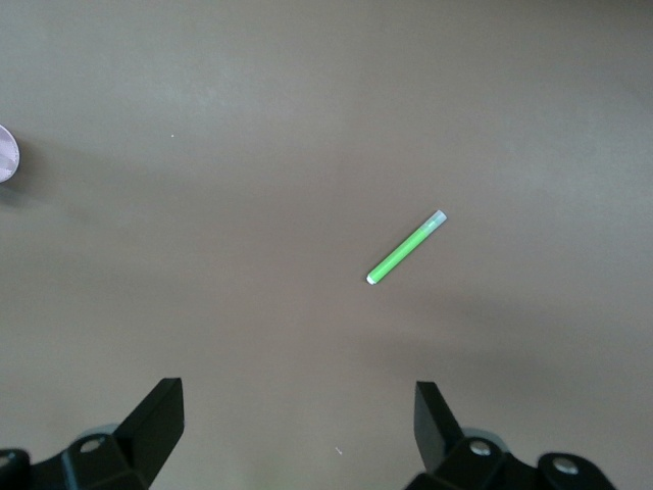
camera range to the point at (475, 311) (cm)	54.0
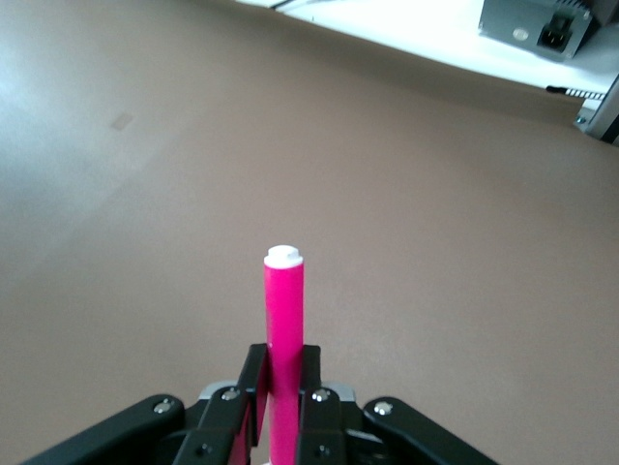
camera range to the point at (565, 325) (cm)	29.5
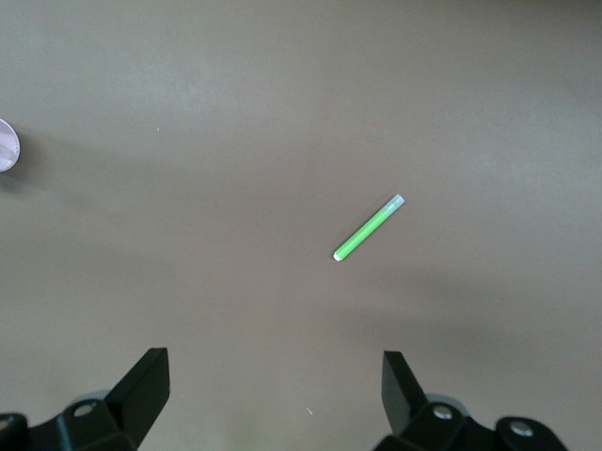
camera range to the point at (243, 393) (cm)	60.1
